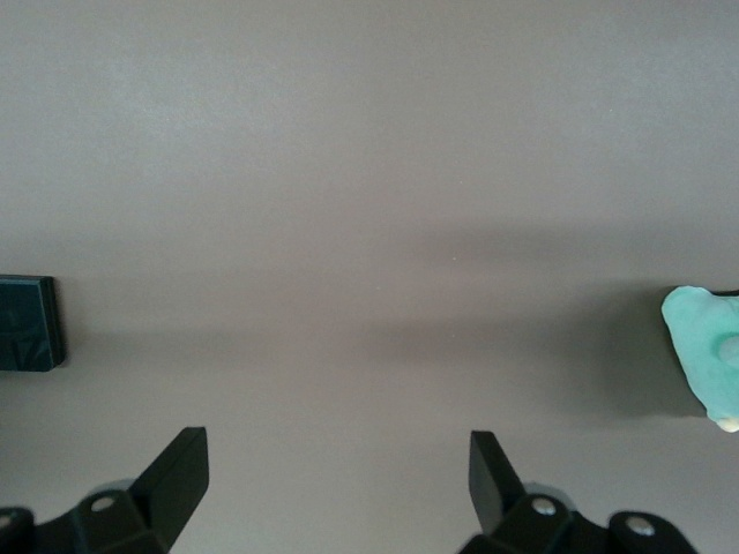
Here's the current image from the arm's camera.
Point (166, 20) has a depth from the camera of 13.0 in.
Measured from the camera, point (186, 118) is 13.7 in away.
A string stretched from point (353, 253) to point (280, 44) would measure 6.7 in.
In camera coordinates, point (455, 290) has a depth of 15.2 in.
